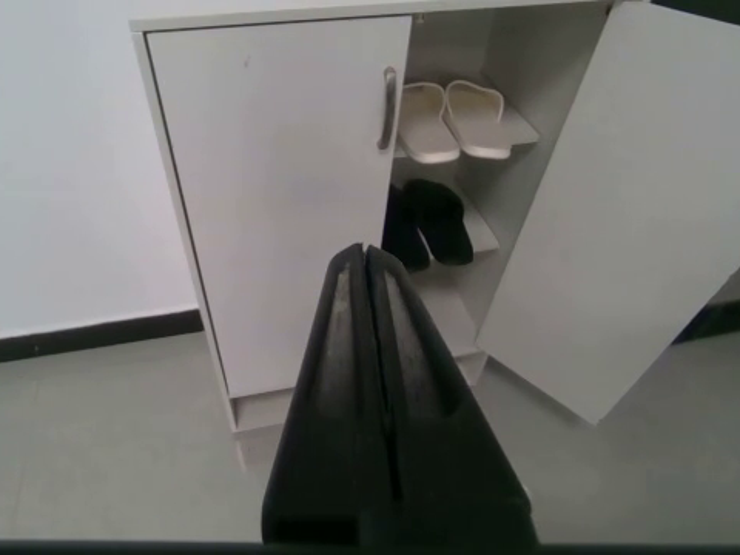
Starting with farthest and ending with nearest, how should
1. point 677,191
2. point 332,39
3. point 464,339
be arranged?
point 464,339 > point 677,191 > point 332,39

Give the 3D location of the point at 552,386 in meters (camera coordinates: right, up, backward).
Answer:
(0.345, -0.208, -0.990)

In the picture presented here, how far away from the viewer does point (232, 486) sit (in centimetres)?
98.8

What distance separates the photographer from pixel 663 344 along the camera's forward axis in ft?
2.554

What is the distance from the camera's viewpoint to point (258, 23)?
1.519 feet

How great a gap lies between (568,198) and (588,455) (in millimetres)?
646

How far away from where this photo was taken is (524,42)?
80.3 cm

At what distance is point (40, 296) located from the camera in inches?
39.56

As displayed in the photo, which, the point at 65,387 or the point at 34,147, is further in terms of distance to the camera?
the point at 65,387

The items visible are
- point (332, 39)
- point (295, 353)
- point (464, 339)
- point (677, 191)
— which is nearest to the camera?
point (332, 39)

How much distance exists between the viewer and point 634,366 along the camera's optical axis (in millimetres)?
842

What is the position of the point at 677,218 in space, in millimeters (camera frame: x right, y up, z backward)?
(397, 77, -689)

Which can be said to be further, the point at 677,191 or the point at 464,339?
the point at 464,339

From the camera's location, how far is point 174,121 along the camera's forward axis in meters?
0.499

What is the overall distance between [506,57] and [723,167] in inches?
14.95

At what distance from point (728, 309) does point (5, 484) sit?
174.5 centimetres

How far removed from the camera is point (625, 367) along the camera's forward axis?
859mm

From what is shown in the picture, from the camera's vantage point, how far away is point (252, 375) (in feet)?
2.908

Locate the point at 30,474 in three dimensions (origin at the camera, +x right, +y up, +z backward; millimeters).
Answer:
(-691, -400, -948)

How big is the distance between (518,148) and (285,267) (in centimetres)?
43.9

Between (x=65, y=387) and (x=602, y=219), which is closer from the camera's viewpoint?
(x=602, y=219)

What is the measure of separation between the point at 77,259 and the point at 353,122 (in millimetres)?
704

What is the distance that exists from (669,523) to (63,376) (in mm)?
1341
